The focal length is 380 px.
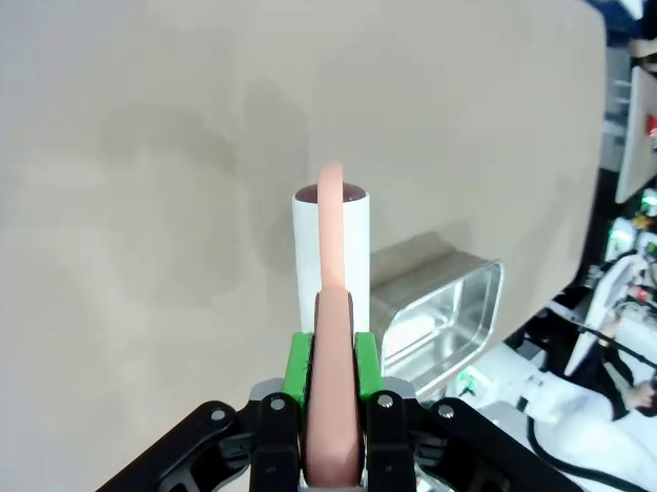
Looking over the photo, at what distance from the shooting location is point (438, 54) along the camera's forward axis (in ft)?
1.043

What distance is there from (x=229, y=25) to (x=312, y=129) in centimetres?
9.8

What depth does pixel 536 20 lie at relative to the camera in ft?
1.283

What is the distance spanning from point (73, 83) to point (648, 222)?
248.0 centimetres

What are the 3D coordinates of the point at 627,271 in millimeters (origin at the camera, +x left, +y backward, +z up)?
(-1757, -1761, -141)

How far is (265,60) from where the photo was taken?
236mm

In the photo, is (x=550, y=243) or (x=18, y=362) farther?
(x=550, y=243)

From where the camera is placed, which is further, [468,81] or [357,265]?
[468,81]

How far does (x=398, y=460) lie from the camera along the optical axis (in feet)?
0.285

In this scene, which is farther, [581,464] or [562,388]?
[562,388]

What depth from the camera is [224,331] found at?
28.7cm

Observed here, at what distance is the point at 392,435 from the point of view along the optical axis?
96 millimetres

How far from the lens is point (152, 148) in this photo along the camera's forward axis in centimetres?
21.5

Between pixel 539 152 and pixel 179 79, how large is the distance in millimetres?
482

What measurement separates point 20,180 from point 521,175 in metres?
0.536

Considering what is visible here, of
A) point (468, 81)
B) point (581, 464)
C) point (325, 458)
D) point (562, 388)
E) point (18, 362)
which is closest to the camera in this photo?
point (325, 458)

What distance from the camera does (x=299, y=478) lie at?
85mm

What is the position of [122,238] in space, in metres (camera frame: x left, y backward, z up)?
(0.132, -0.221, 0.006)

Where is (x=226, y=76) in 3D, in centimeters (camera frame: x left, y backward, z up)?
(6.6, -22.5, 11.0)

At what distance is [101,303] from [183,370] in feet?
0.290

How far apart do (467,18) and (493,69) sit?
71mm

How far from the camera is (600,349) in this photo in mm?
1796

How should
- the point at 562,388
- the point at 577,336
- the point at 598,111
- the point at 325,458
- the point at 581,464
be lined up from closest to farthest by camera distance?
the point at 325,458 → the point at 581,464 → the point at 598,111 → the point at 562,388 → the point at 577,336
